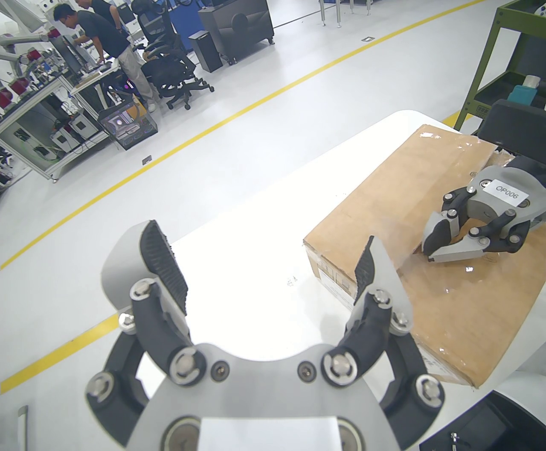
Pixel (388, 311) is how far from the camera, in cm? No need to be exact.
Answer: approx. 8cm
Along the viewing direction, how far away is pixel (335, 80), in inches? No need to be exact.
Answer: approx. 77in
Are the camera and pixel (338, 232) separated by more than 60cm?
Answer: nope
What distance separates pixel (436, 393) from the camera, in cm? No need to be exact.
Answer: approx. 6cm
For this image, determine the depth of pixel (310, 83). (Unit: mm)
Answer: approx. 2072mm
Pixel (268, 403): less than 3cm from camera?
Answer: nope
